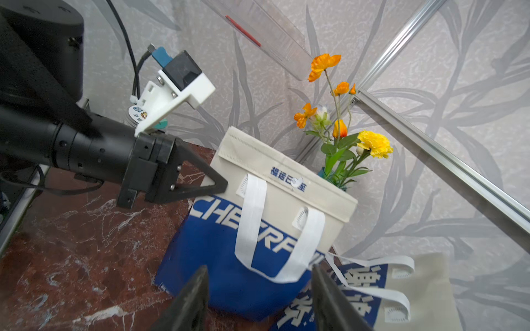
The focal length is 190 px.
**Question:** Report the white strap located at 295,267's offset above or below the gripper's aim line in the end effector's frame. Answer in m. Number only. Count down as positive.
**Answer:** 0.137

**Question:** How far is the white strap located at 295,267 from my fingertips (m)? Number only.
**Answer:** 0.180

